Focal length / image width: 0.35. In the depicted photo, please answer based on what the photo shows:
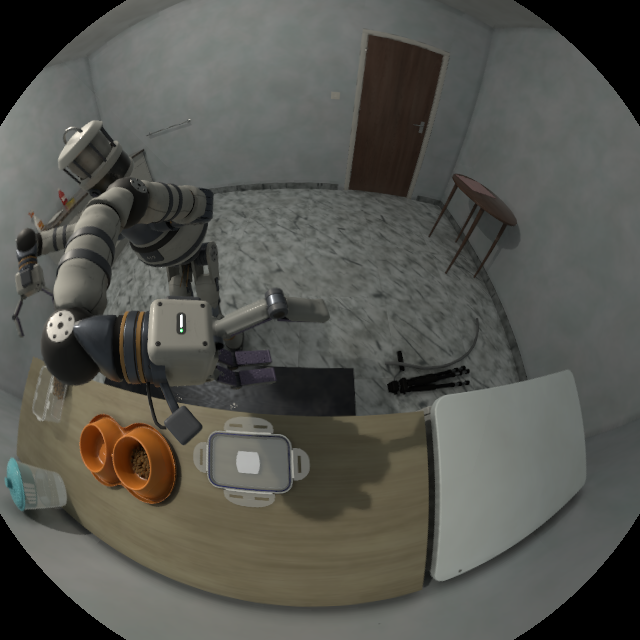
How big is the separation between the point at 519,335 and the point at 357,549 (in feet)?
6.42

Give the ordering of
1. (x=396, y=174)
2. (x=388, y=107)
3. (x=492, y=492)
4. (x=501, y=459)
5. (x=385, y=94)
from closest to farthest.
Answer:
(x=492, y=492) → (x=501, y=459) → (x=385, y=94) → (x=388, y=107) → (x=396, y=174)

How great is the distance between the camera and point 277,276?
5.499 ft

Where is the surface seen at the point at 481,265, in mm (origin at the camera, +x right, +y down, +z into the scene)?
(1504, -508, 1683)

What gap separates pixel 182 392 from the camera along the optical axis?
2.442 ft

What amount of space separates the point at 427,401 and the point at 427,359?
0.29m

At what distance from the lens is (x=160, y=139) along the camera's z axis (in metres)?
1.59

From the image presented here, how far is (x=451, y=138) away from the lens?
1.68 meters

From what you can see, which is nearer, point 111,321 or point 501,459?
point 111,321

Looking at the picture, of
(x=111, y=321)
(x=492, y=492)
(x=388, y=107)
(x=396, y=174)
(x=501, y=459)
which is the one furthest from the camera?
(x=396, y=174)

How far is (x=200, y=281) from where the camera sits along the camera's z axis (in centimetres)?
86.6

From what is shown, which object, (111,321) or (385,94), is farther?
(385,94)

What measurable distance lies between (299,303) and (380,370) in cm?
125.7

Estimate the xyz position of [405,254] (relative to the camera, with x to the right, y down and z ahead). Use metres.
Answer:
(0.779, -0.597, 1.896)

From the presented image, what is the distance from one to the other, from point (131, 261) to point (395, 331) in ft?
8.66

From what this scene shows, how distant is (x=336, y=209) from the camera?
7.279 ft

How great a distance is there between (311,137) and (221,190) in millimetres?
1317

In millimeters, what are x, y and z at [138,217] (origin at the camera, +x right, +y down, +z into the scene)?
(-290, -164, 251)

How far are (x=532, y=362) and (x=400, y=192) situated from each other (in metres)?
2.44

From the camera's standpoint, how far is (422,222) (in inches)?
87.79

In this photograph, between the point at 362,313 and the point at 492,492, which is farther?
the point at 362,313

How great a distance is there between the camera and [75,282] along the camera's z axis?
0.11m

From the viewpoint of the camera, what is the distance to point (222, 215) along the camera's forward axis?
2.12 meters
